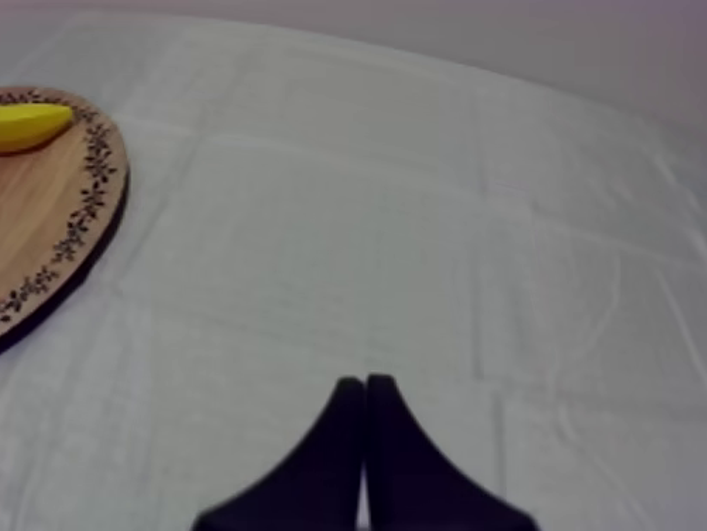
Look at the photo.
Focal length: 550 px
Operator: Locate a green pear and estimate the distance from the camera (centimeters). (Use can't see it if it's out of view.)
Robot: can't see it
